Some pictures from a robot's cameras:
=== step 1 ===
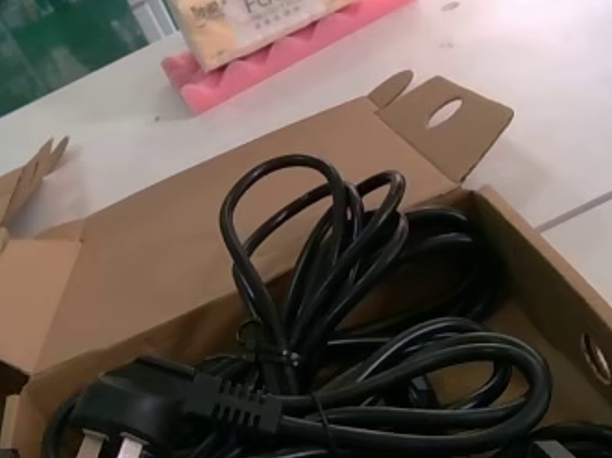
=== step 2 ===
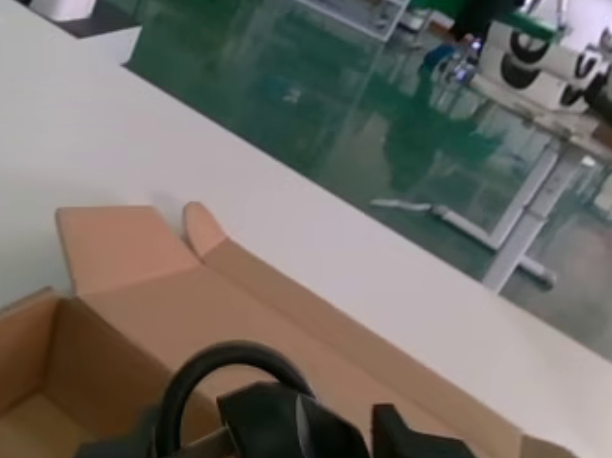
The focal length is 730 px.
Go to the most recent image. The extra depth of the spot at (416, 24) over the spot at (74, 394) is 5.677 m.
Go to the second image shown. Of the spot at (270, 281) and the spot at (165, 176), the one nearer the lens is the spot at (270, 281).
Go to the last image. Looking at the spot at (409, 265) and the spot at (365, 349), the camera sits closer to the spot at (365, 349).
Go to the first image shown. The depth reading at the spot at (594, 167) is 0.389 m.
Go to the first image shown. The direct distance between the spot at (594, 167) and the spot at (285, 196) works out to 0.166 m.
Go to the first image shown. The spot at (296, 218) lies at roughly 0.385 m from the camera.
